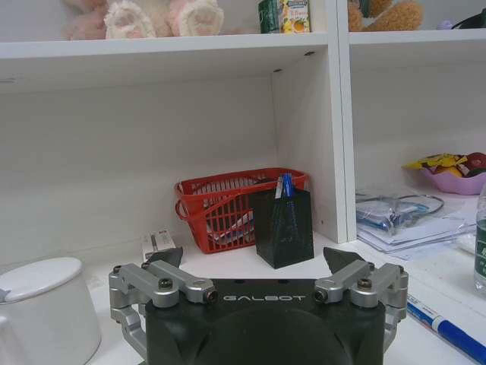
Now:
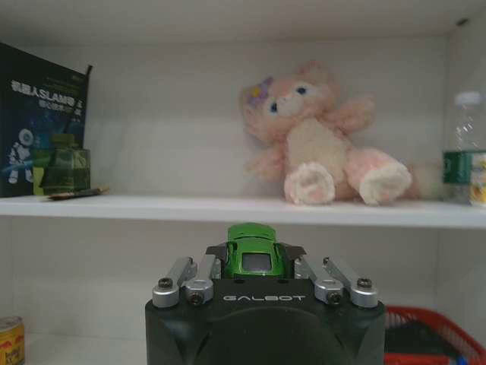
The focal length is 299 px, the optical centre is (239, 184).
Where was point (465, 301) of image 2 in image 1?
[293, 145]
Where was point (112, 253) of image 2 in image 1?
out of view
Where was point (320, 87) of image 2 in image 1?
out of view
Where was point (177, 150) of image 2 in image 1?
out of view
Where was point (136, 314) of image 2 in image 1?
out of view
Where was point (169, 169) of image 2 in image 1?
out of view
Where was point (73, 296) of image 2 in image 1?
out of view
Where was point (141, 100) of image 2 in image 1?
out of view
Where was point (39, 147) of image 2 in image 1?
out of view
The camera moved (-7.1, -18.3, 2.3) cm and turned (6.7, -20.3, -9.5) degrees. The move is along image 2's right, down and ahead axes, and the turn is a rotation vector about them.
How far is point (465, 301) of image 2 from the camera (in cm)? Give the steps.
Match in image 1: (293, 145)
Lens distortion: small
With the camera's turn undone = (293, 145) rotated by (-6.7, 20.3, 9.5) degrees = (418, 198)
Parallax in y = 198 - 301 = -103 px
Pixels from centre = 198 - 184 = 14 px
Depth = (focal length * move down - pixels from centre * move ahead) / parallax = (299 * (-18.3) - 14 * 2.3) / (-103) = (-5471.7 - 32.2) / (-103) = -5503.9 / (-103) = 53.4 cm
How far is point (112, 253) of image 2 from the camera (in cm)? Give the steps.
Match in image 1: out of view, so can't triangulate
Depth ~ 68.0 cm
